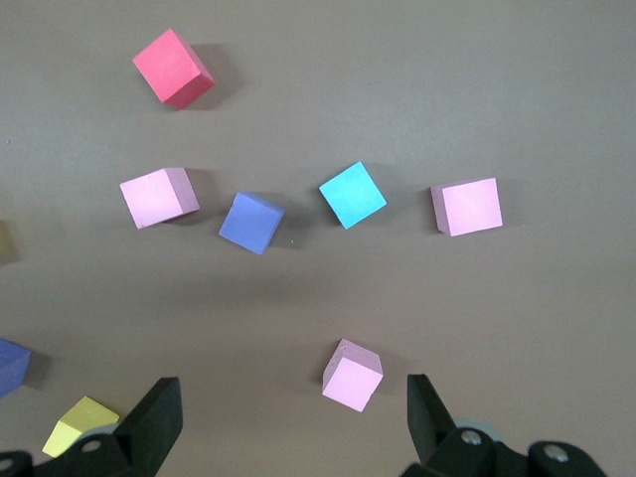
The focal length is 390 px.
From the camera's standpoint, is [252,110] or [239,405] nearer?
[252,110]

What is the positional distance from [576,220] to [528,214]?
65mm

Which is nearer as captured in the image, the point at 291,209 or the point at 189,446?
the point at 291,209

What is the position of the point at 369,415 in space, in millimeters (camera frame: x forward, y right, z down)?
(574, 73, 264)

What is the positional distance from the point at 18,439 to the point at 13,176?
1.376 ft

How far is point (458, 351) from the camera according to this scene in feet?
1.800

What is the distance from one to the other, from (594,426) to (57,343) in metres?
0.811

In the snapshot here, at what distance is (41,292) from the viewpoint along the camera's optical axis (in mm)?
565

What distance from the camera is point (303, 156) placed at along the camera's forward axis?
512mm

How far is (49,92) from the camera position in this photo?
514mm

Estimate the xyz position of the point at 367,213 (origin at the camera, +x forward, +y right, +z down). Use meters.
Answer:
(0.462, 0.056, -0.032)

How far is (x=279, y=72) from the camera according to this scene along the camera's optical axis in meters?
0.495

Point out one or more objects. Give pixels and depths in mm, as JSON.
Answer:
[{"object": "turquoise cube", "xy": [353, 194], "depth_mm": 459}, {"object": "purple cube", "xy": [250, 224], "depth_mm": 470}]

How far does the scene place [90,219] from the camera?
1.777 ft

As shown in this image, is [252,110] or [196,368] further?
[196,368]

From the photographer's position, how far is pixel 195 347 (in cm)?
56.8

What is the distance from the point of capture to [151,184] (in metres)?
0.467

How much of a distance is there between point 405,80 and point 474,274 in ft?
0.899
